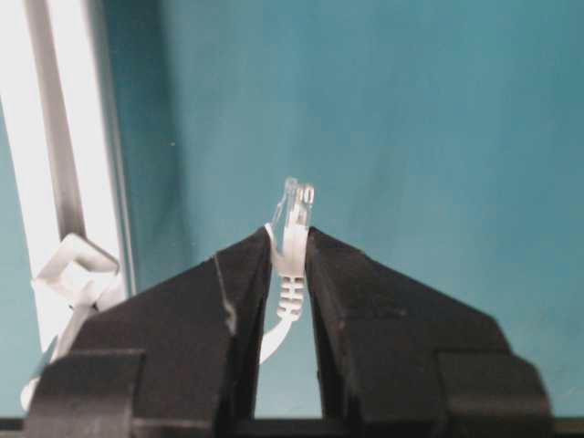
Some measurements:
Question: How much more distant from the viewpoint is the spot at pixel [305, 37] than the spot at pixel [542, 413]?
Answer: 14.7 centimetres

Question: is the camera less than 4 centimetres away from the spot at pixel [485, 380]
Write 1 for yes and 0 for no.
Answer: 0

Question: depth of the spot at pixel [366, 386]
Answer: 7.2 centimetres

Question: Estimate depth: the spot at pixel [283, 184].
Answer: 22.7 centimetres

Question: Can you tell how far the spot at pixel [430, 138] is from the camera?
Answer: 23.2 centimetres

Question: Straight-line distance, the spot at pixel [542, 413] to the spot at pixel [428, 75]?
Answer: 17.8 centimetres

